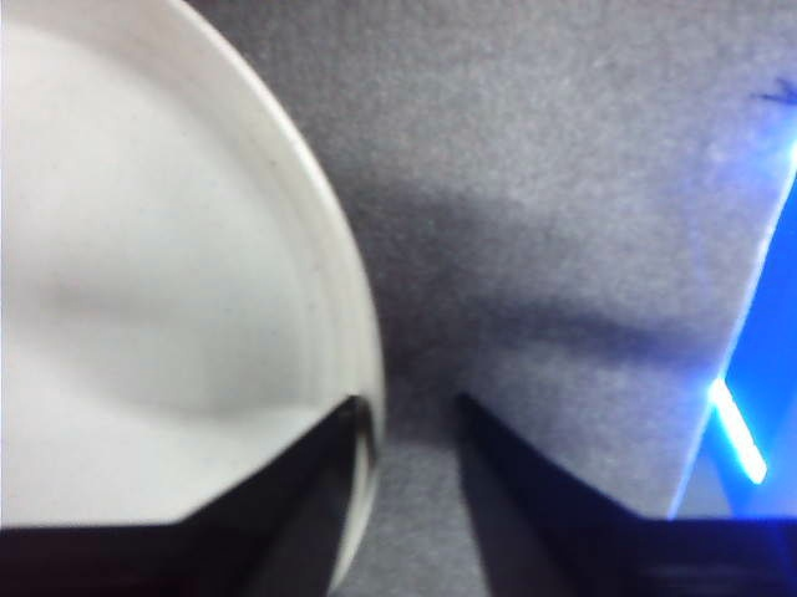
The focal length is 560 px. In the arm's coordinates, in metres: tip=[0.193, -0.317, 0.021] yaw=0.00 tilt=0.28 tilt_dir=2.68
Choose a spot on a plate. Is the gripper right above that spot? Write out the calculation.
Plate: pixel (148, 273)
Spot straight below the gripper: (421, 391)
Offset right in the image ≈ -0.067 m
Offset up in the image ≈ 0.031 m
Image right, in the arm's axes = (cos(yaw), sin(yaw)) = (cos(0.00), sin(0.00)) = (1.000, 0.000)
Image up, in the arm's axes = (-sin(yaw), cos(yaw)) = (0.000, 1.000)
Move = offset right × image right + offset up × image up = -0.067 × (1.000, 0.000) + 0.031 × (0.000, 1.000) = (-0.067, 0.031) m
New position = tip + move = (0.193, -0.317) + (-0.067, 0.031) = (0.126, -0.286) m
Length of the move = √((-0.067)² + 0.031²) = 0.074 m
Lined up (within 0.02 m)? 0.074 ≥ 0.02, so no
